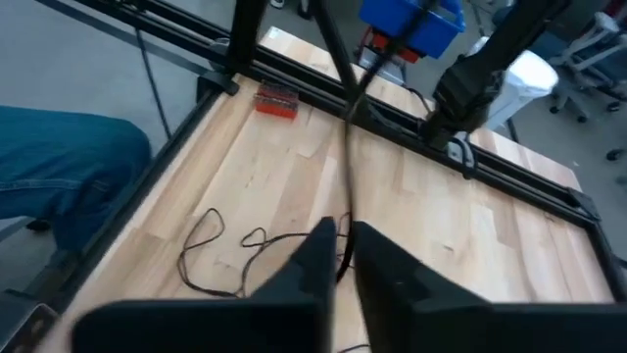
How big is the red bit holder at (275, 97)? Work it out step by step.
Physical size ≈ 6.8 cm
Edge pixels: (255, 95), (298, 104)
Size in the image = √((298 - 255)² + (104 - 95)²) = 44 px
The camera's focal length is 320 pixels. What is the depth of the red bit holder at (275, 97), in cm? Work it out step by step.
Distance = focal length · physical size / size in the image = 320 · 6.8 / 44 = 49.5 cm
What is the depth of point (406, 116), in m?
0.59
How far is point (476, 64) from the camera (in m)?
0.45
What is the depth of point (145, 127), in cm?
127.5
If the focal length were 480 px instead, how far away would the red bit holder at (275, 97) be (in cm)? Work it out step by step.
Distance = focal length · physical size / size in the image = 480 · 6.8 / 44 = 74.2 cm
